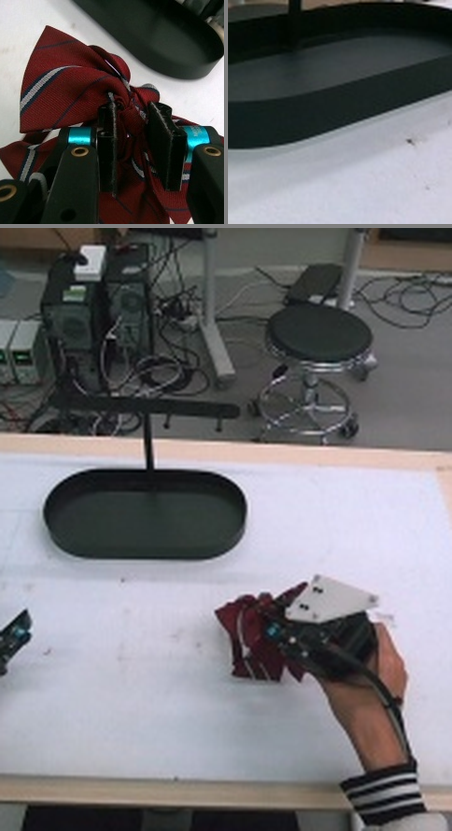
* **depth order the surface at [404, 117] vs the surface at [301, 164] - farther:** The surface at [404, 117]
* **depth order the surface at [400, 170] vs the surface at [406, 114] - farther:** The surface at [406, 114]
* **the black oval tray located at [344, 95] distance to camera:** 27.0 cm
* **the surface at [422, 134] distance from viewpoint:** 27.7 cm
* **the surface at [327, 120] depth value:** 27.1 cm
